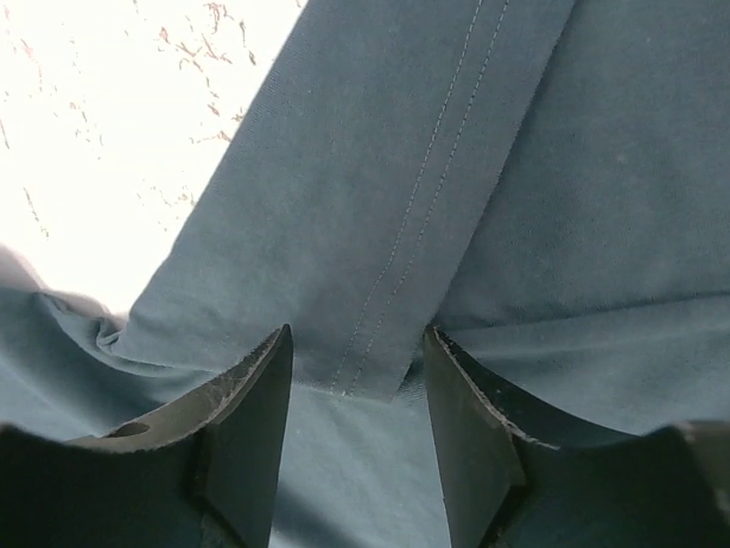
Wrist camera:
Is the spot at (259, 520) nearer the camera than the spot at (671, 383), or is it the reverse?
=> the spot at (259, 520)
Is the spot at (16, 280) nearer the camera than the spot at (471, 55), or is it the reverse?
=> the spot at (471, 55)
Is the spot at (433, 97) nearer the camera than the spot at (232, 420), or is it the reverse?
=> the spot at (232, 420)
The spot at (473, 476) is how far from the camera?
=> 85 mm
